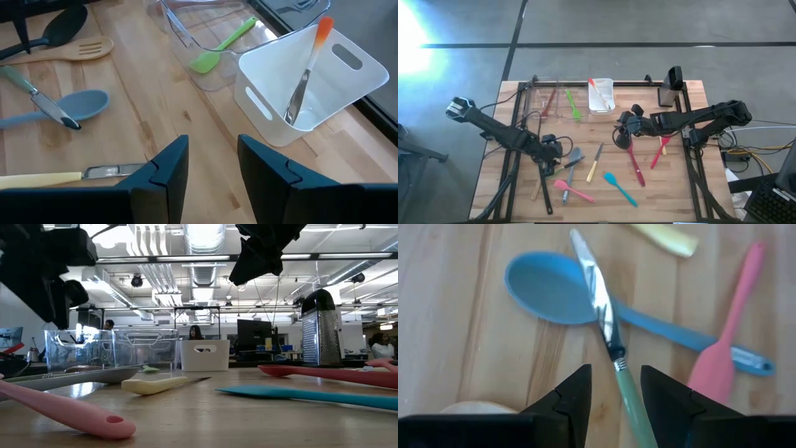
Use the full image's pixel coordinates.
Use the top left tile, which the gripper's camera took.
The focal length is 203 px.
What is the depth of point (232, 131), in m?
0.322
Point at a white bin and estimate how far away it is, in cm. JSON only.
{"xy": [348, 93], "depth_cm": 33.7}
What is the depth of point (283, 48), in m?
0.326
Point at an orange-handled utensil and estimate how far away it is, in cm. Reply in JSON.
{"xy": [309, 65], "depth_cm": 32.4}
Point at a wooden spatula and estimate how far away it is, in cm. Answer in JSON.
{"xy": [68, 50], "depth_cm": 38.1}
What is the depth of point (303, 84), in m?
0.318
